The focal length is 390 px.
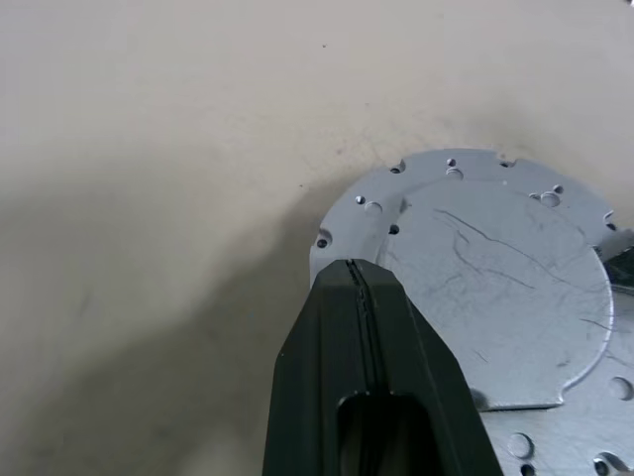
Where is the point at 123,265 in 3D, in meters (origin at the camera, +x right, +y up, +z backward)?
(-0.057, -0.008, -0.115)

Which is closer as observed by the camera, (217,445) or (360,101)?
(217,445)

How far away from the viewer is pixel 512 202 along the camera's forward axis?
110 mm

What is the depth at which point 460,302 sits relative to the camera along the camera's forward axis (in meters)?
0.094

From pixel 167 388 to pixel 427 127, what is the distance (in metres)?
0.156

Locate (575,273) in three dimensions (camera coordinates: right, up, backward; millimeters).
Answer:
(66, -9, -98)

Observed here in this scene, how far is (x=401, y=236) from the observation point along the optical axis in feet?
0.342

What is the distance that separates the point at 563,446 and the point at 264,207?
0.106 metres

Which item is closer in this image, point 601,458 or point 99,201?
point 601,458

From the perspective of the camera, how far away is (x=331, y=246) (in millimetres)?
108

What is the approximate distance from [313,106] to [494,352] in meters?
0.127

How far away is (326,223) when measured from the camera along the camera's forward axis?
112 mm

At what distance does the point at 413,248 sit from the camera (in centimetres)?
10.2

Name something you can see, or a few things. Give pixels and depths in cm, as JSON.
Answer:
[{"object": "lid", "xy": [495, 288], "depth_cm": 9.6}]

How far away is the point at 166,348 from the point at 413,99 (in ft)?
0.527

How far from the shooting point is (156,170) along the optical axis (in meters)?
0.134

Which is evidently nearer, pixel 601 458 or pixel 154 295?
pixel 601 458

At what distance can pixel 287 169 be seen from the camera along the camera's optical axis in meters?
0.151
